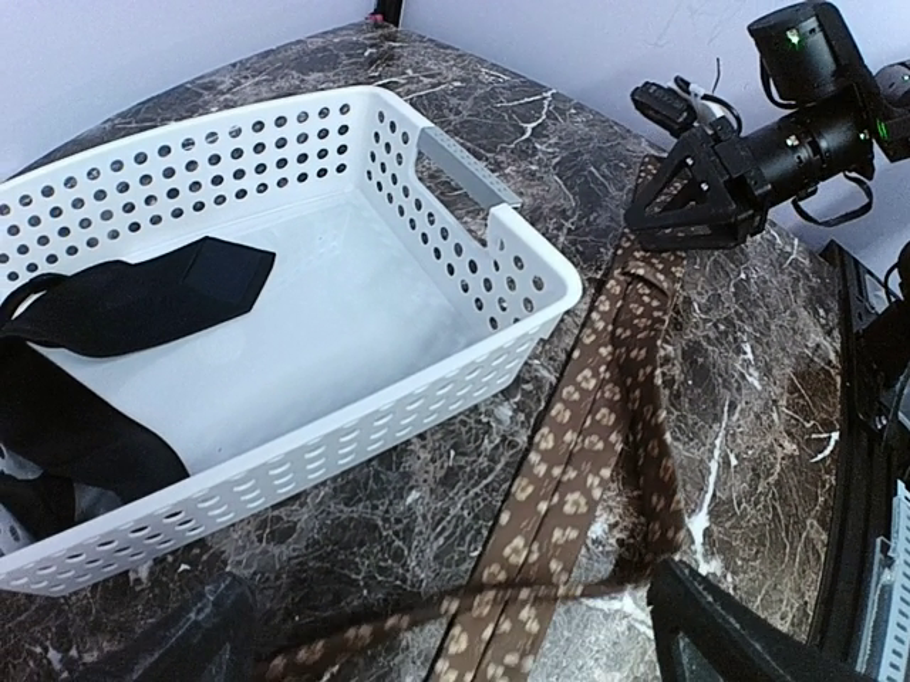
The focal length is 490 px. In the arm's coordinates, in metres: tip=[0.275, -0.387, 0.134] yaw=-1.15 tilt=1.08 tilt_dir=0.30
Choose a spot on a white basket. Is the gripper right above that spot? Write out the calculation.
White basket: at (390, 320)
Spot straight below the gripper: (396, 632)
Offset right in the image: about -0.011 m
Offset up in the image: about 0.167 m
Image right, in the arm's axes = (cos(yaw), sin(yaw)) = (cos(-1.15), sin(-1.15)) = (0.408, -0.913)
Image up, in the arm's axes = (-sin(yaw), cos(yaw)) = (0.913, 0.408)
Move = offset right * image right + offset up * image up = -0.011 * (0.408, -0.913) + 0.167 * (0.913, 0.408) = (0.148, 0.078) m
New position = tip + move = (0.275, -0.387) + (0.148, 0.078) = (0.423, -0.309) m
Distance to move = sqrt(0.148^2 + 0.078^2) = 0.167 m
Lined up (within 0.02 m)? 0.167 >= 0.02, so no
